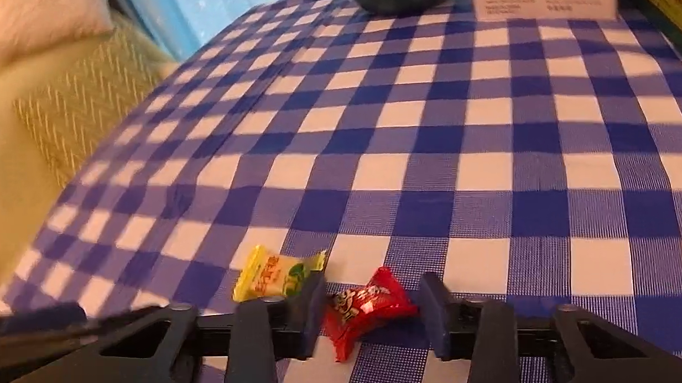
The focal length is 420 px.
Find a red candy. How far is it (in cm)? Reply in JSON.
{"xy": [361, 310], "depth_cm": 15.7}
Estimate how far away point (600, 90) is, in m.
0.236
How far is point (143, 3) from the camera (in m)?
1.082
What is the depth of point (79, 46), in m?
0.926
